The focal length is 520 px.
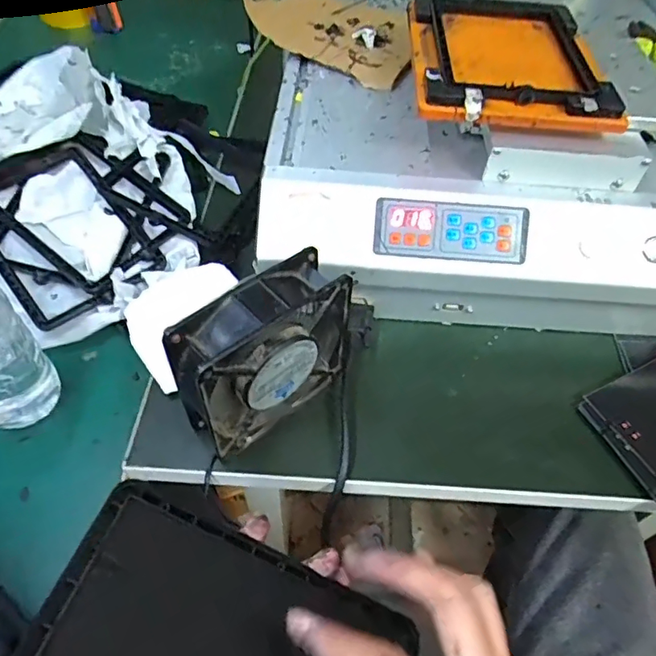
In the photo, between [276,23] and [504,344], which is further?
[276,23]

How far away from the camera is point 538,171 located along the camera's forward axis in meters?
0.39

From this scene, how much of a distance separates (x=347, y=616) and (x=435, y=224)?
0.27m

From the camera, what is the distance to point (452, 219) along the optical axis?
15.22 inches

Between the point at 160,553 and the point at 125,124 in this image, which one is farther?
the point at 125,124

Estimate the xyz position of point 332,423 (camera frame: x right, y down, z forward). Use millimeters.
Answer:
(4, 74, 399)

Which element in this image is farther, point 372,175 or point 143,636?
point 372,175

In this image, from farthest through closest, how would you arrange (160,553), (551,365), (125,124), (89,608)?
(125,124), (551,365), (160,553), (89,608)

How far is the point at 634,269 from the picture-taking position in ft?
1.32

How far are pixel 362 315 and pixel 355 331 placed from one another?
0.02 metres

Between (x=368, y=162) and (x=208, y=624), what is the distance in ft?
1.08

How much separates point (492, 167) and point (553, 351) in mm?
170

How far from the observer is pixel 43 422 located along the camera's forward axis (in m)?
0.40

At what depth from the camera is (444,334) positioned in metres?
0.46

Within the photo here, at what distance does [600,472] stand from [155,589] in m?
0.32

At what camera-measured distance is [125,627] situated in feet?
0.65

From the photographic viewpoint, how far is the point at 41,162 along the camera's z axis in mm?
495

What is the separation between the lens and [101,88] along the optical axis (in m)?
0.48

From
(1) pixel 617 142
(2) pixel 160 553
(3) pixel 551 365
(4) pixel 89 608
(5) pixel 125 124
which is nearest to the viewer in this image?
(4) pixel 89 608

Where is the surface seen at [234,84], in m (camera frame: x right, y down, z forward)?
(-0.128, -0.337, 0.714)

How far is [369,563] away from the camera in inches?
9.08

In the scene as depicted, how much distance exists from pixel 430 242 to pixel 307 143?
131 mm

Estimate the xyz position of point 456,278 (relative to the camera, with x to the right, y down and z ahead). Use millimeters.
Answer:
(104, -40, 412)
